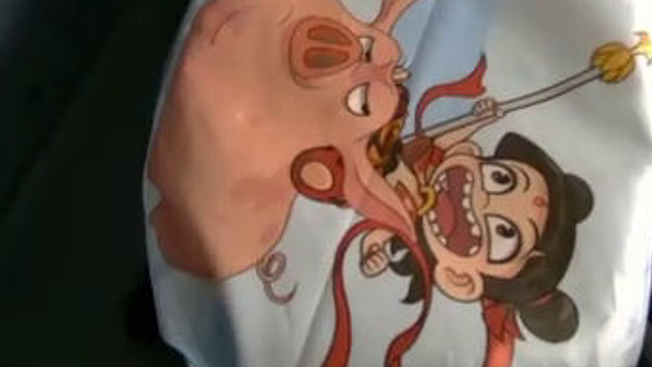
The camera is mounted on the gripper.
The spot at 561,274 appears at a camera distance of 8.3 cm.
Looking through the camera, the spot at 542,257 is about 8.3 cm away.
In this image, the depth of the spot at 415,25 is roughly 9.5 cm.
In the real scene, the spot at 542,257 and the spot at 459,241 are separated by 1.1 cm, point to point.
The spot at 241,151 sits 9.3 cm from the camera.
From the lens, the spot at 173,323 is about 9.2 cm away.
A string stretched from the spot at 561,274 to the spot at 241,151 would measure 4.8 cm.
